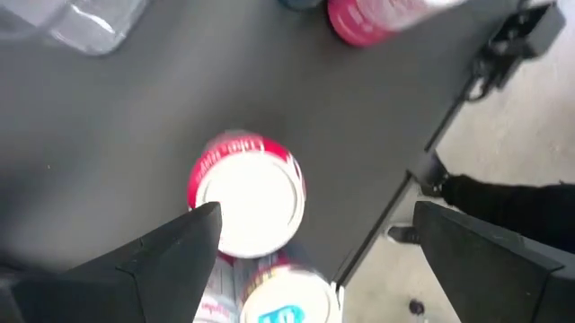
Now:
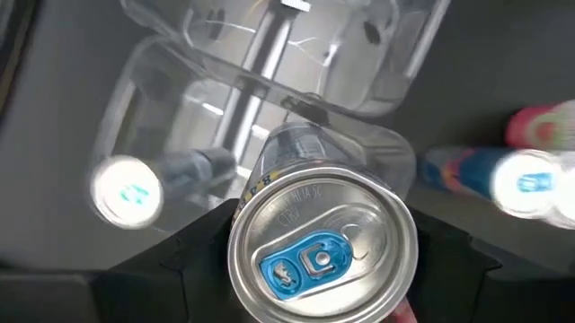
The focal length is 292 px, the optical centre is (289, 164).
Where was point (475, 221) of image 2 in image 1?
[329, 67]
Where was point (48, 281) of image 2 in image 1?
on the gripper
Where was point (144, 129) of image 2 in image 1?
out of view
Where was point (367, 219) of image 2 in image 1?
moved
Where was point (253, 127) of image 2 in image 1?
out of view
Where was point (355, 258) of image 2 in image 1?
moved
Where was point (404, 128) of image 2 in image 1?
out of view
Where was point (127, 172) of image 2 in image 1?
out of view
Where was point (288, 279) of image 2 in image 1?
out of view
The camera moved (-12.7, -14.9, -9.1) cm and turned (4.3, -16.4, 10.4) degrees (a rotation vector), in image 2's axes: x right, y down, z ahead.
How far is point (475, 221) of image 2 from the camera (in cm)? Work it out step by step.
In image 1: (329, 67)
Lens distortion: small
Corrected for the turn = (329, 67) rotated by (-4.3, 16.4, -10.4) degrees = (400, 71)
Parallax in y = 71 - 221 = -150 px
Pixels from centre = 71 - 164 = -93 px
Depth = (focal length × move down - pixels from centre × move ahead) / parallax = (292 × (-14.9) - (-93) × (-9.1)) / (-150) = (-4350.8 - 846.3) / (-150) = -5197.1 / (-150) = 34.6 cm
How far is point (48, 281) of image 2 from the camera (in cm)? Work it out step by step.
In image 1: it moves with the camera, so can't triangulate
Depth by eye ≈ 3.4 cm
